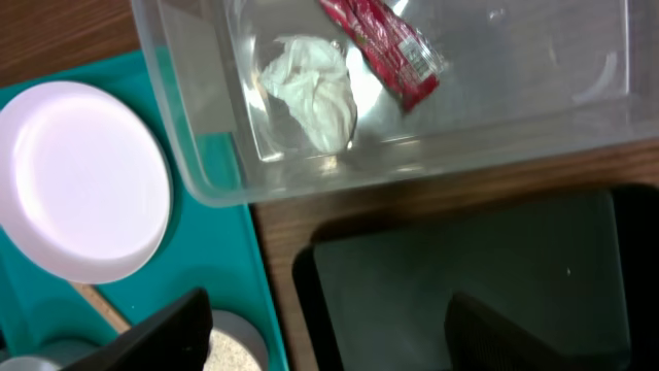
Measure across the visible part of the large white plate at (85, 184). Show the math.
Real size: about 18.6 cm
Edges: (85, 85), (85, 282)
Size in the image = 282 - 85 = 197 px
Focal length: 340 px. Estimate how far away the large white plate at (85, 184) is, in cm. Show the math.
Depth = focal length * real size / size in the image = 340 * 18.6 / 197 = 32.1 cm
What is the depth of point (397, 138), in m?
0.274
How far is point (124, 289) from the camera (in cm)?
33.9
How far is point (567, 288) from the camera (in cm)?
27.8
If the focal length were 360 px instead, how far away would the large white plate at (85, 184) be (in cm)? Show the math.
Depth = focal length * real size / size in the image = 360 * 18.6 / 197 = 34.0 cm
